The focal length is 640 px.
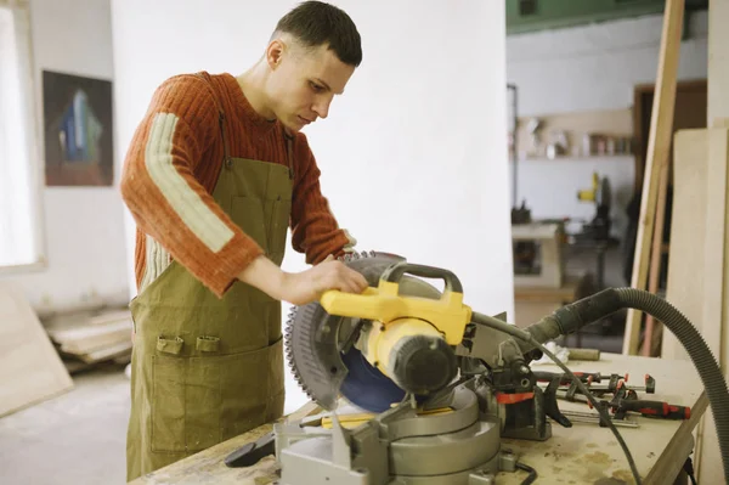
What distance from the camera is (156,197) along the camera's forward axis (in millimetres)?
978

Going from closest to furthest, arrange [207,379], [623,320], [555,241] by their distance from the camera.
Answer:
[207,379] → [555,241] → [623,320]

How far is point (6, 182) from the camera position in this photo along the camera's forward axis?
442 centimetres

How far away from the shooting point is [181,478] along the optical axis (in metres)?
1.06

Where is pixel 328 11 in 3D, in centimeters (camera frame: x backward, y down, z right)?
(-126, -46, -7)

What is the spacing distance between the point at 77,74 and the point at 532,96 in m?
4.25

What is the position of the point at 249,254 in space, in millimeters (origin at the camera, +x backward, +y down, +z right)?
(-979, 19, -175)

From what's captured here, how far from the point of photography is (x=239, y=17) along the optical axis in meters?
3.11

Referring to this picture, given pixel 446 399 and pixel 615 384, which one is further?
pixel 615 384

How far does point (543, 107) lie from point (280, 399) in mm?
5615

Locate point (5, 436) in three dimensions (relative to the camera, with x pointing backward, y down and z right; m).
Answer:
(-3.33, 1.01, -1.86)

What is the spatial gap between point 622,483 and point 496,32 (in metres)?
1.88

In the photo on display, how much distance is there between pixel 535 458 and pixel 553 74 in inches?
234

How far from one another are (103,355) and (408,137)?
283cm

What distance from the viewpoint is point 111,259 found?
4.95 metres

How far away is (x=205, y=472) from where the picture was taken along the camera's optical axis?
1081mm

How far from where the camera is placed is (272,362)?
1471 millimetres

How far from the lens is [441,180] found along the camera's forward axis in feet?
8.71

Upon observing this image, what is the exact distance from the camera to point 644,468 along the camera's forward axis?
1.04 metres

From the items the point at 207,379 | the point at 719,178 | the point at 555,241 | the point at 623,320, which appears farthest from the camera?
the point at 623,320

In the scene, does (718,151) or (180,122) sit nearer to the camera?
(180,122)

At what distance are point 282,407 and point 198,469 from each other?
0.47 m

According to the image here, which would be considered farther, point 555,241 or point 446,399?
point 555,241
